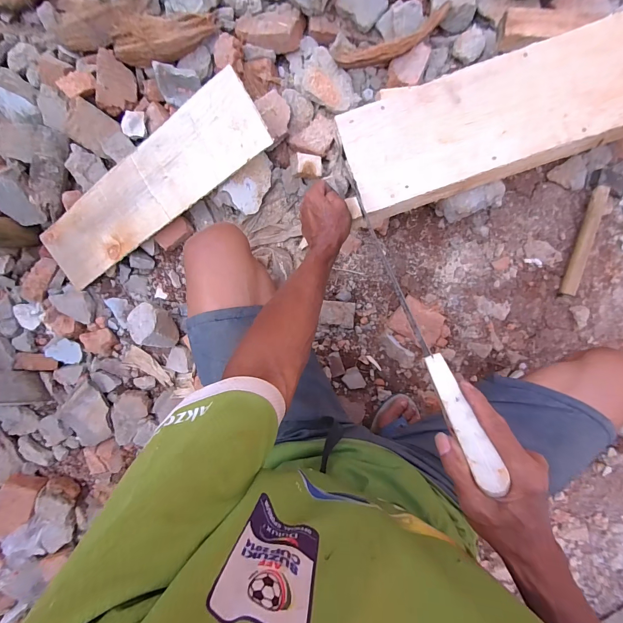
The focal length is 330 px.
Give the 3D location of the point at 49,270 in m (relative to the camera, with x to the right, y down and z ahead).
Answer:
(-0.624, -0.099, 0.798)

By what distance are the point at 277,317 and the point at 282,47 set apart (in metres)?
0.66

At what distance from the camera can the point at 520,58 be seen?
18.33 inches

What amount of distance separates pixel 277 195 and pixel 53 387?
0.75 m

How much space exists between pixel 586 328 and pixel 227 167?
0.80m

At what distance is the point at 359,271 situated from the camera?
73.0 cm

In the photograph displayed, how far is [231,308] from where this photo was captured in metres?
0.47

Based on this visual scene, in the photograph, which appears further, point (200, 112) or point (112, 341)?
point (112, 341)

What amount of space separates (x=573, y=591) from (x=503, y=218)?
615mm

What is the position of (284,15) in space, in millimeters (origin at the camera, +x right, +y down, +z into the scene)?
(-54, -610, 672)

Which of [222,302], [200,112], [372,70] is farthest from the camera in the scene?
[372,70]

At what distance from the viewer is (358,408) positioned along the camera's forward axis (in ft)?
2.44

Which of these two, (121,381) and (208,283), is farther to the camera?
(121,381)

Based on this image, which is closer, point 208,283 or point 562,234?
point 208,283

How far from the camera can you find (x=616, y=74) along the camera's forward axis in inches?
17.89

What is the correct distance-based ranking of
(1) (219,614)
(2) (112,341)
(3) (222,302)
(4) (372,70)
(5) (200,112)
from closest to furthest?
1. (1) (219,614)
2. (3) (222,302)
3. (5) (200,112)
4. (4) (372,70)
5. (2) (112,341)

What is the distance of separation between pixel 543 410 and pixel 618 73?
492 millimetres

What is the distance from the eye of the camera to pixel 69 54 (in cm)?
71.8

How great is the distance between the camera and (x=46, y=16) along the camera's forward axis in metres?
0.70

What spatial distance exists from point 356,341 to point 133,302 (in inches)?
21.83

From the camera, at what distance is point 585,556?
738mm

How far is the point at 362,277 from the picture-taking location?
73.0 cm

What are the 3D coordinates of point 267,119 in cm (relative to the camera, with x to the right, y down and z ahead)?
(-8.9, -39.5, 67.3)
